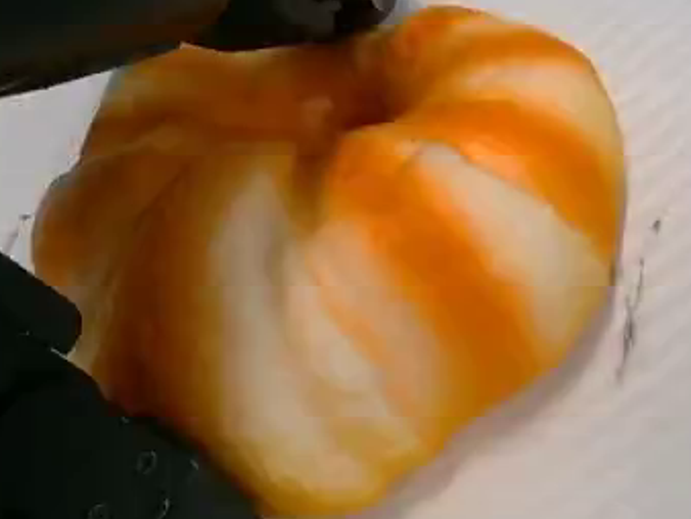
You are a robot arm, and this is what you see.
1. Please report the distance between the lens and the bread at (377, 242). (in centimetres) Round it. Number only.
12
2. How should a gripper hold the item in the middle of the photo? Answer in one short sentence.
Grip it gently around its sides, since it may be soft and squash easily.
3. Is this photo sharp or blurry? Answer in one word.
Blurry
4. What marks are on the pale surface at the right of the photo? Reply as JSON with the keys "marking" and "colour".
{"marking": "thin scuffs or scratches", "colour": "dark grey"}
